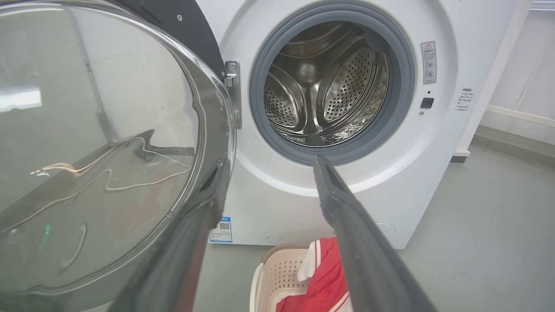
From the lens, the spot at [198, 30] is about 11.9 inches away.
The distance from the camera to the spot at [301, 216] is 23.2 inches.
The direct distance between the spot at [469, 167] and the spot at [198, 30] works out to 57.9 inches.
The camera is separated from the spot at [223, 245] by 26.9 inches.
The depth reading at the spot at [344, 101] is 32.1 inches.
